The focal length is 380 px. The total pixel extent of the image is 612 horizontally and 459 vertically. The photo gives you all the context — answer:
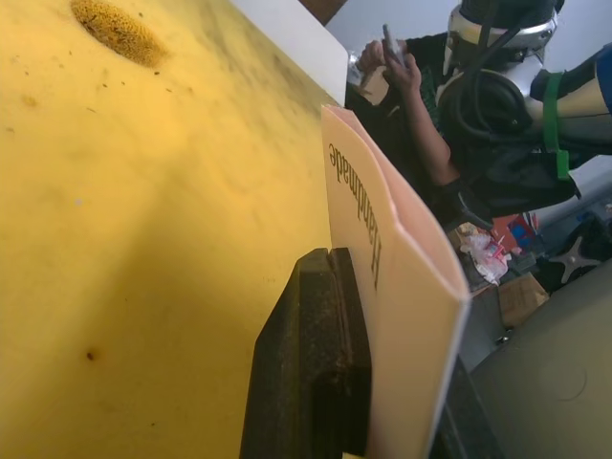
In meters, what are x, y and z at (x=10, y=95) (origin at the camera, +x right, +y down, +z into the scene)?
(-0.095, -0.043, 0.118)

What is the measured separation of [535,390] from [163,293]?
0.167m

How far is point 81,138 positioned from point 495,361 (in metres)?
0.219

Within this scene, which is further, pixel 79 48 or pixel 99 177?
pixel 79 48

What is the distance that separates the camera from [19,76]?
0.407 feet

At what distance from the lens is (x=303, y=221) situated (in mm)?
199

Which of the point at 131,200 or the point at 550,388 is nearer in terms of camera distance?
the point at 131,200

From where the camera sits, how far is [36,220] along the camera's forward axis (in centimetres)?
10.3

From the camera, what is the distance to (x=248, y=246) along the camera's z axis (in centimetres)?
15.8

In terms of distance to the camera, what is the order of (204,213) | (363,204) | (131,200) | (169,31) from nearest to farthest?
(363,204), (131,200), (204,213), (169,31)

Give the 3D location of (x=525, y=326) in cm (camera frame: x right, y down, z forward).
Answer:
(11.6, 5.1, 20.2)

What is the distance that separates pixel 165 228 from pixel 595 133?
307 mm

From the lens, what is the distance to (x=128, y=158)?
0.454 feet

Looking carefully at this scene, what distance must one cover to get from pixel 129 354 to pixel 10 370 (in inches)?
1.04

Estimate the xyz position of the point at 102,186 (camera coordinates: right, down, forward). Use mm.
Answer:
(-68, -15, 124)

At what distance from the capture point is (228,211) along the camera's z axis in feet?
0.528

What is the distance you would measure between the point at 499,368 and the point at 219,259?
0.157 meters

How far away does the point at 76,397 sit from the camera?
8.9 cm

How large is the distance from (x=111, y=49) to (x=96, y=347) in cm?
13.4

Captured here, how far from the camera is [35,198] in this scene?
106 mm

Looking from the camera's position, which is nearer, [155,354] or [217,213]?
[155,354]

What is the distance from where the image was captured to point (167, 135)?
0.160 metres

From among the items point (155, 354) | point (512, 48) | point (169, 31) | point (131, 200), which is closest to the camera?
point (155, 354)
